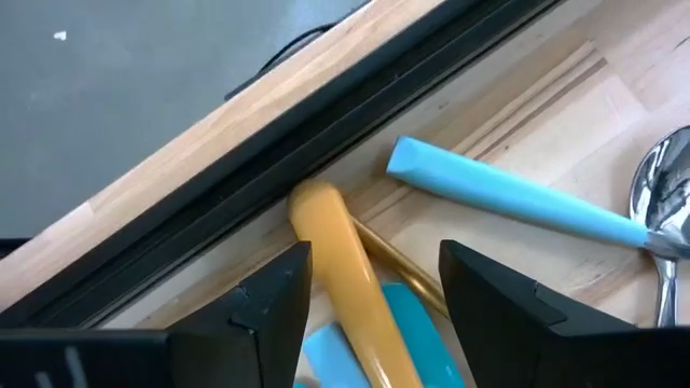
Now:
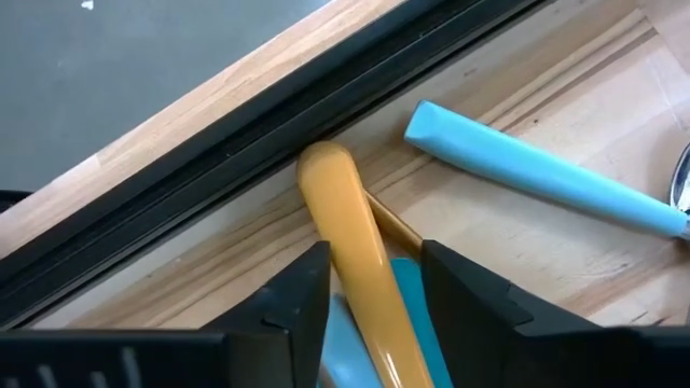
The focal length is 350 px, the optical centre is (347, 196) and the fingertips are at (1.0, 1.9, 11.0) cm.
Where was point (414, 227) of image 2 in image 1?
[404, 252]
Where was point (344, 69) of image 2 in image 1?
[326, 113]
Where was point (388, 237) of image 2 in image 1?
[379, 262]
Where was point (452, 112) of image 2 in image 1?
[429, 145]
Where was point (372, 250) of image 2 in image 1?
[360, 270]
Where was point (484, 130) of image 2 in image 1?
[460, 160]
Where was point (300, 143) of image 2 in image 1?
[289, 183]
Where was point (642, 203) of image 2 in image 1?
[607, 218]
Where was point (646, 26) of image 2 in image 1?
[596, 57]
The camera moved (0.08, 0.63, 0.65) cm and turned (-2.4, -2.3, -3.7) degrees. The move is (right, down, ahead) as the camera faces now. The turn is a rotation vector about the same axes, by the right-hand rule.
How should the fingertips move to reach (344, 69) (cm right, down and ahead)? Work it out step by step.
In image 1: (326, 113)
Lens distortion: small
With the camera's turn undone = (326, 113) rotated by (2.4, 2.3, 3.7) degrees = (346, 97)
Shift in y = 97 - 69 = 28 px
Pixels from centre = 97 - 196 = -99 px
Depth = (focal length * move down - pixels from centre * move ahead) / shift = (350 * 0.63 - (-99) * 0.65) / 28 = (220.5 - (-64.35)) / 28 = 284.85 / 28 = 10.2 cm
Right of the camera = (x - centre x) * depth / focal length = (344 - 347) * 10.2 / 350 = -0.1 cm
Down from the camera = (y - centre y) * depth / focal length = (69 - 196) * 10.2 / 350 = -3.7 cm
From the fingertips = (right, down, depth) - fingertips = (-0.1, -3.7, 10.2) - (1.0, 1.9, 11.0) = (-1.1, -5.6, -0.8) cm
Between the fingers? no
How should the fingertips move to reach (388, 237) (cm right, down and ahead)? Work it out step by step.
In image 1: (379, 262)
Lens distortion: small, but the parallax is too slight for a reliable depth
Estimated depth ~ 12.1 cm
Right of the camera = (x - centre x) * depth / focal length = (388 - 347) * 12.1 / 350 = 1.4 cm
Down from the camera = (y - centre y) * depth / focal length = (237 - 196) * 12.1 / 350 = 1.4 cm
From the fingertips = (right, down, depth) - fingertips = (1.4, 1.4, 12.1) - (1.0, 1.9, 11.0) = (0.4, -0.5, 1.1) cm
Between the fingers? maybe
